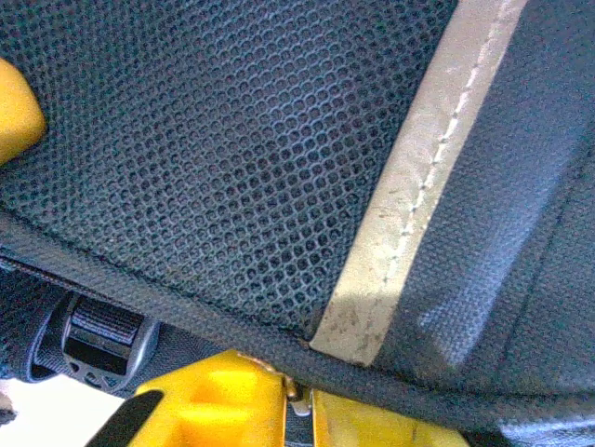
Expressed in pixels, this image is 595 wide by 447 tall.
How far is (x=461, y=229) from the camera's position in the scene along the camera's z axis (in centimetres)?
6.6

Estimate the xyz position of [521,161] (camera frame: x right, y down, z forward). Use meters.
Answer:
(0.041, -0.011, 0.067)

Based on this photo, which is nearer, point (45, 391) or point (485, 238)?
point (485, 238)

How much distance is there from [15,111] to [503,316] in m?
0.099

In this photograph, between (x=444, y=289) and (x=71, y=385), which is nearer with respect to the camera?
(x=444, y=289)

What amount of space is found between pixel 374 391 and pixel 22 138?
8.1cm

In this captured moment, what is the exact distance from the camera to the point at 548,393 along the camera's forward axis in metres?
0.063

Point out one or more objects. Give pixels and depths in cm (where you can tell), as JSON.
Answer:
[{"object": "beige trim strip", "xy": [418, 178], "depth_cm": 6.7}, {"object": "strap buckle", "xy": [94, 340]}, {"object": "mesh panel", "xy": [215, 158]}]

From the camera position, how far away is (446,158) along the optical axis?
0.066m

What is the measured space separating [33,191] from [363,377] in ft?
0.254

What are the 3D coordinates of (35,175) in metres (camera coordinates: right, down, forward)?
(-0.056, -0.010, 0.078)

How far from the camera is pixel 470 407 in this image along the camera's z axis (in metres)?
0.059

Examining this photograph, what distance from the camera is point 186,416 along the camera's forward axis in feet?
0.192

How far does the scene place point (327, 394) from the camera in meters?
0.064

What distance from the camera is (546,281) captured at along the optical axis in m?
0.068

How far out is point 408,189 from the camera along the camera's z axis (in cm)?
6.7

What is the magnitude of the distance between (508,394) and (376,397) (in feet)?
0.075
